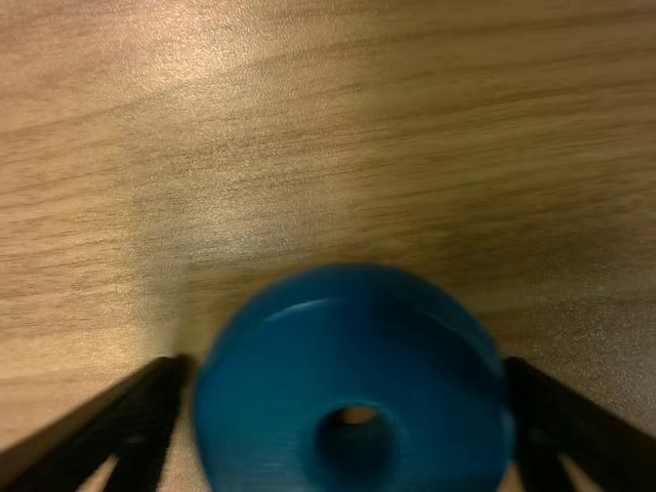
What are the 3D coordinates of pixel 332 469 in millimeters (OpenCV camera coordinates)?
(0, 47, 82)

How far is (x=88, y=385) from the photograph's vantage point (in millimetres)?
95

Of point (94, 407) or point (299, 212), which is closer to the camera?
point (94, 407)

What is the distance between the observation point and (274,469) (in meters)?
0.08

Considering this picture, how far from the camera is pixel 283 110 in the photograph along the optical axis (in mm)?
82

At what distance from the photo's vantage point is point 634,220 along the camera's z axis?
86 mm

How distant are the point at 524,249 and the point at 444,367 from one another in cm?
3.3

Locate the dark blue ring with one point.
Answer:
(349, 354)

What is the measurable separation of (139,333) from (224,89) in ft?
0.19

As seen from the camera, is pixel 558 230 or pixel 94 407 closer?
pixel 94 407

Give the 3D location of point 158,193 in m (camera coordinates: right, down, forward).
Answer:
(-0.037, -0.011, 0.086)

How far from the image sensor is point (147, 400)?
0.07 meters

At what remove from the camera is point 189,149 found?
0.275ft

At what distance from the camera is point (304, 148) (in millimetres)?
83

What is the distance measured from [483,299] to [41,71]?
0.346 ft

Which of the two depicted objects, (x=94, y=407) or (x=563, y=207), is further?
(x=563, y=207)

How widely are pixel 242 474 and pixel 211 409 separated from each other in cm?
1.5

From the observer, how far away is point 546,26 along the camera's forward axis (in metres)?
0.08
